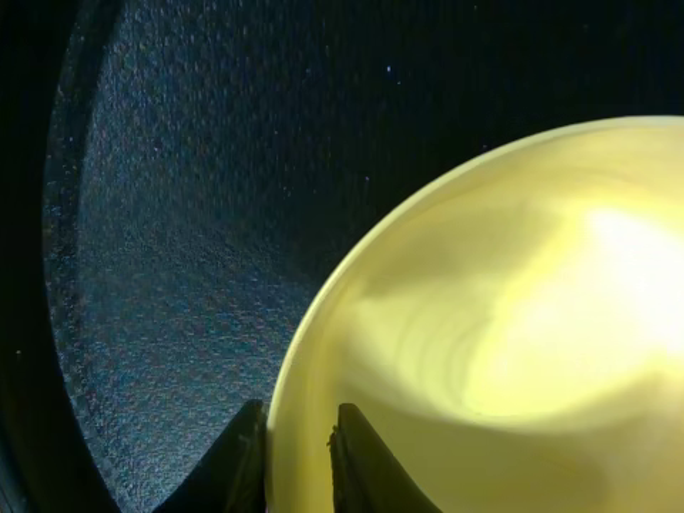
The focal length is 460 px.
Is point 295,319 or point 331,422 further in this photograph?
point 295,319

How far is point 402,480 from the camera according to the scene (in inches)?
2.49

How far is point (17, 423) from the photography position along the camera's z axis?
111mm

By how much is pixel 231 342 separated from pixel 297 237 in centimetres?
3.5

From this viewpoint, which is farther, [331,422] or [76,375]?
[76,375]

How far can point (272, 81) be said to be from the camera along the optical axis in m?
0.115

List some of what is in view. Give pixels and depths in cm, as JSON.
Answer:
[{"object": "bowl", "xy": [530, 328], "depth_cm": 11.4}]

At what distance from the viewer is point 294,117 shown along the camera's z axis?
11.7 centimetres

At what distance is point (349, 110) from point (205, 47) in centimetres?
3.9

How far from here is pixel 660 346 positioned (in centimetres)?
11.8

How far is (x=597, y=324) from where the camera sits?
0.377 ft

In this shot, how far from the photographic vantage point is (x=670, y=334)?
0.117m

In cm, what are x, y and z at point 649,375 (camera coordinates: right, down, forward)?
(7.4, 2.9, 11.8)

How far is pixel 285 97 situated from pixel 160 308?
0.066m

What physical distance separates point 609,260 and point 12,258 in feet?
0.473

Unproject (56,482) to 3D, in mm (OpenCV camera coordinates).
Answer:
(-78, 62, 118)

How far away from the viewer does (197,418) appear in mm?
130
